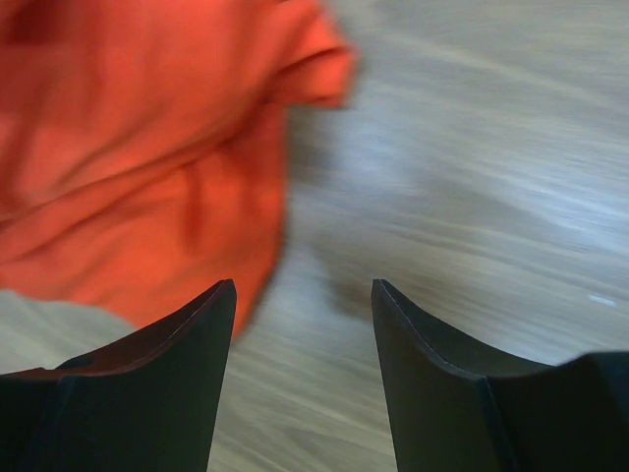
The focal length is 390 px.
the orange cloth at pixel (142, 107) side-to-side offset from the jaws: 2.2 in left
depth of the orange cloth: 5.4 in
